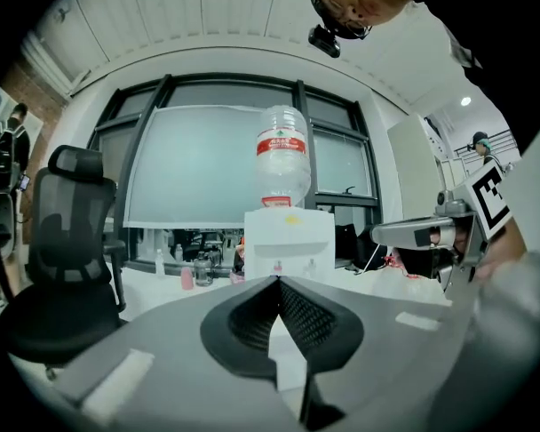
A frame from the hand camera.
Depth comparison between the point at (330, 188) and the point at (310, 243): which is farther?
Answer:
the point at (330, 188)
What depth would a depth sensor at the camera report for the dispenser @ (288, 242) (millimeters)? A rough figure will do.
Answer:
378 mm
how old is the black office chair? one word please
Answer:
unknown
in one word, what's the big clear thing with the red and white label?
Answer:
bottle
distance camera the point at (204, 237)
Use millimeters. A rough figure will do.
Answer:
1098 mm
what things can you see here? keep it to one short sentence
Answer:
there's a water dispenser with a big bottle, a black mesh chair, windows with a blind, a pink cup, some people and gripper jaws.
